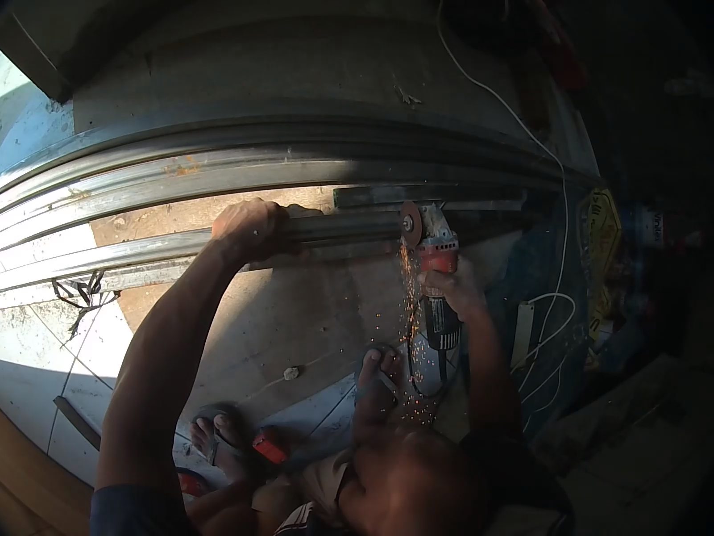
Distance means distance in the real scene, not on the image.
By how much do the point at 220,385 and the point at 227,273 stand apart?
0.870ft

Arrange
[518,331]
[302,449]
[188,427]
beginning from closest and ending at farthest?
1. [188,427]
2. [302,449]
3. [518,331]

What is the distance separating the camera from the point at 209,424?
1.258 ft

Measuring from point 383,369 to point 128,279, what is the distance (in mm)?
501

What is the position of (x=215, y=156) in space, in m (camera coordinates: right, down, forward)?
(-0.219, -0.176, 0.364)

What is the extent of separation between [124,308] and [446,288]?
524 millimetres

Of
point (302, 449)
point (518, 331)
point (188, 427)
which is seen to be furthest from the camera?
point (518, 331)

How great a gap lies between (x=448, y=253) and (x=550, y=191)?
0.78m

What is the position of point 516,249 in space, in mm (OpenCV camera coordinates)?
(472, -53, 713)

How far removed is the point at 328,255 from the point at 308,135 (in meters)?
0.21

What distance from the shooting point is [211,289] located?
0.26 meters

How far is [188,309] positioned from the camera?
22.8 cm

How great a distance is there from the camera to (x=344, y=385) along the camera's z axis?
0.55 meters

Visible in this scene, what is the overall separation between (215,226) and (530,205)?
905mm

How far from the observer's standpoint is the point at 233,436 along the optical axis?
39.6cm

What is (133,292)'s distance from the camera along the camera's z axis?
1.103 feet

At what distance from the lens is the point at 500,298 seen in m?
0.68

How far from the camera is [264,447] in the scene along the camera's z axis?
409 millimetres

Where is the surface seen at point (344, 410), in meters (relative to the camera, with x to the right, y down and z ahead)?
(-0.025, 0.318, 0.553)

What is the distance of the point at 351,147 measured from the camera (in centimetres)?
46.1

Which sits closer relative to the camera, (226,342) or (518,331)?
(226,342)
